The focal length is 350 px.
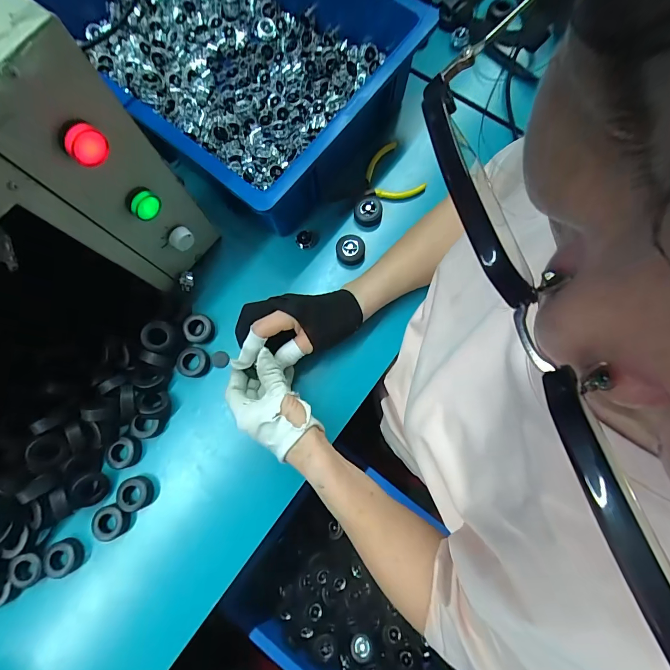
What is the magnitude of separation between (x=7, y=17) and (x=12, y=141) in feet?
0.222

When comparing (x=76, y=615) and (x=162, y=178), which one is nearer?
(x=162, y=178)

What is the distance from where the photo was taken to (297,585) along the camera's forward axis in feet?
1.884

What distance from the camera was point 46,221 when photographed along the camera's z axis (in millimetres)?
284

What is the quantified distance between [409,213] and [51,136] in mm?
385

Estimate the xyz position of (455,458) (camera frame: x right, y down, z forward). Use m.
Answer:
(0.097, 0.100, 0.284)

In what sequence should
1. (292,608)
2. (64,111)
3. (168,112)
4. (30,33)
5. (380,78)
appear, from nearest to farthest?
(30,33), (64,111), (380,78), (168,112), (292,608)

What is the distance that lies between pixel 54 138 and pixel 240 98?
13.02 inches

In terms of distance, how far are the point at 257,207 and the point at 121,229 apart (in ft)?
0.440

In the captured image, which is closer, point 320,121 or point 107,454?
point 107,454

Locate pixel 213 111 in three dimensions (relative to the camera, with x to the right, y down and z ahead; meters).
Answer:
(-0.169, -0.312, 0.490)

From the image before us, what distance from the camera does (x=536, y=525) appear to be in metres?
0.191

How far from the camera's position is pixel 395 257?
41.8 centimetres

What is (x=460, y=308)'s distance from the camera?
32.5 centimetres

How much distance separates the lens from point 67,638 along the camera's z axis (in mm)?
508

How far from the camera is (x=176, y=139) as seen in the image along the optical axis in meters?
0.383

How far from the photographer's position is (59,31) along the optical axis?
218 millimetres

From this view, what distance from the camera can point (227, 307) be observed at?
471 millimetres

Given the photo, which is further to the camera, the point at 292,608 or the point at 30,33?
the point at 292,608

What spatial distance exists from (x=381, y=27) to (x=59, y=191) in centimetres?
43.5

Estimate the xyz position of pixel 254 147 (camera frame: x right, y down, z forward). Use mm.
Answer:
(-104, -244, 458)

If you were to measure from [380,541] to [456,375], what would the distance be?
17.7 centimetres

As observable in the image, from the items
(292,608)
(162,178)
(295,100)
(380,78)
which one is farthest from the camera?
(292,608)
